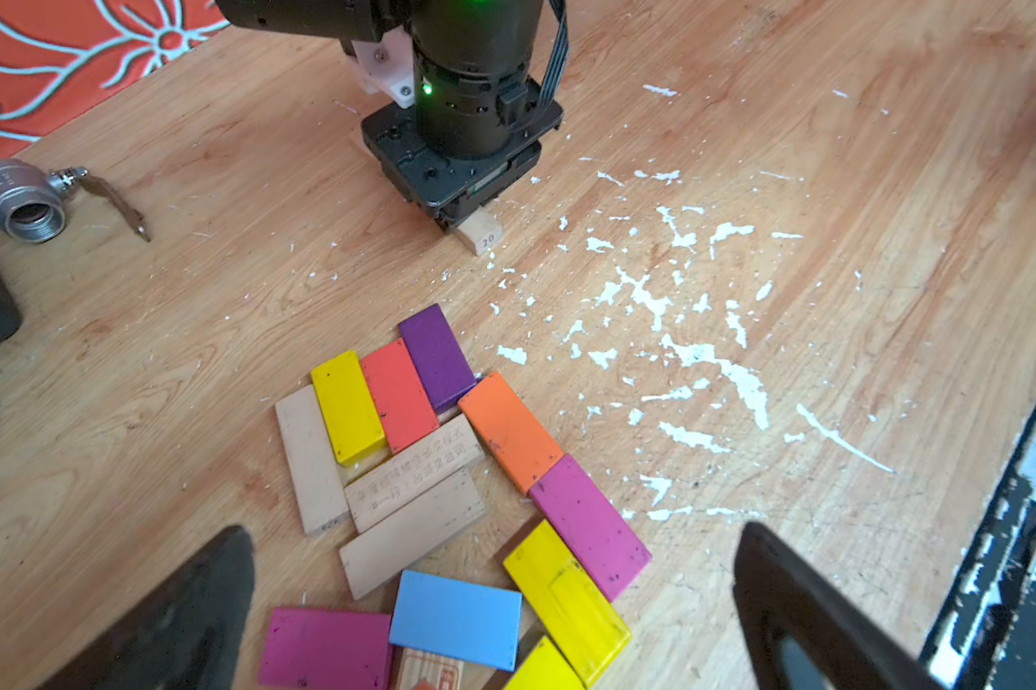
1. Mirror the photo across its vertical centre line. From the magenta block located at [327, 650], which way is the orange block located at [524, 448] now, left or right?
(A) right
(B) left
(B) left
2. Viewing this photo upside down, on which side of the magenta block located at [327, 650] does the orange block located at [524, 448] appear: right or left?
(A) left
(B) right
(A) left
